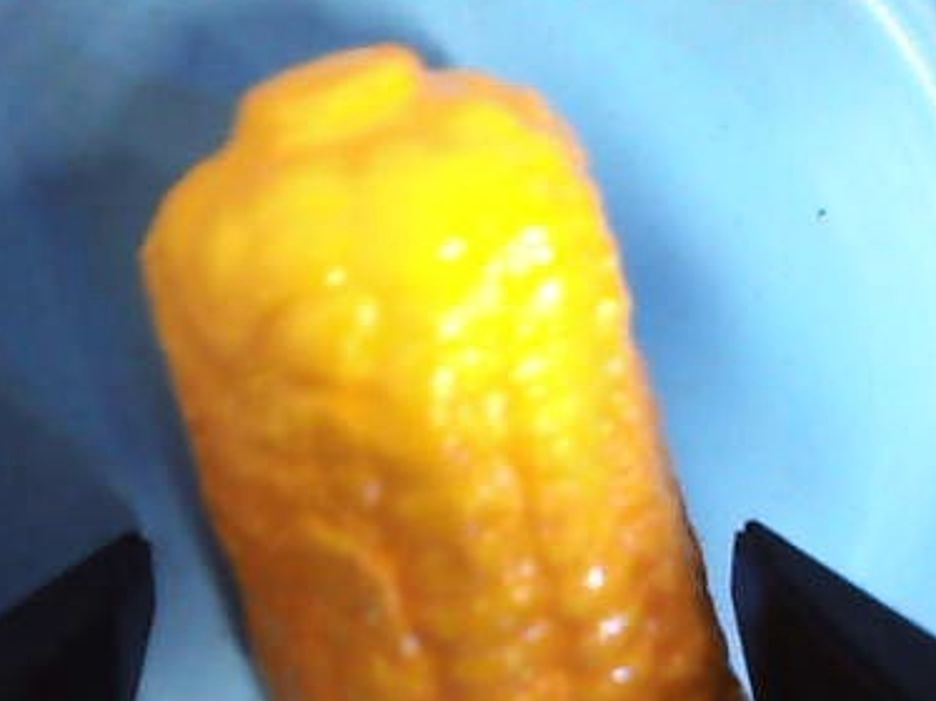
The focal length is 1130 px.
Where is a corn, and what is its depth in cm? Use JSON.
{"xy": [386, 279], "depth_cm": 9.3}
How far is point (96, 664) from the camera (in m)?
0.106
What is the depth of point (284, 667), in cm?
10.4
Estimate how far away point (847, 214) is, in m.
0.160
